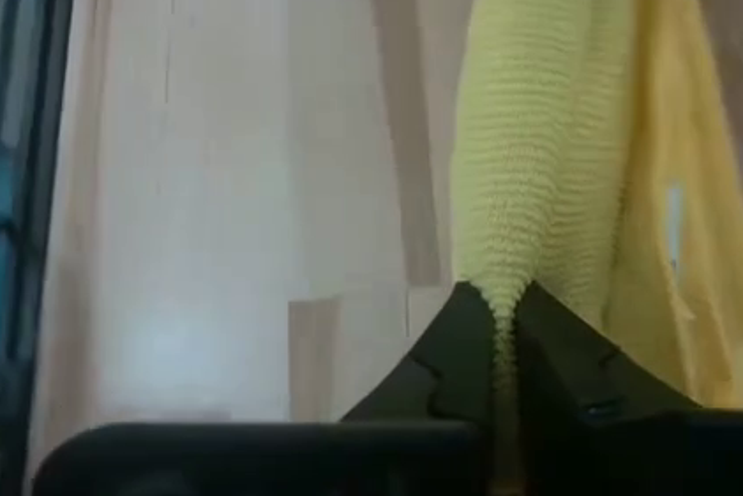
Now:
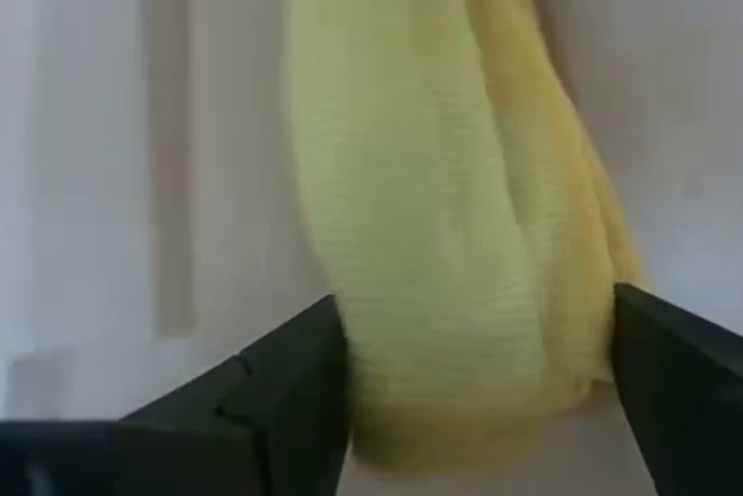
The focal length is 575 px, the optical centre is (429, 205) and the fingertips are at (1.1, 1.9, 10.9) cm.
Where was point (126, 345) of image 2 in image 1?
[382, 291]
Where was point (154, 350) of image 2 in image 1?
[406, 296]
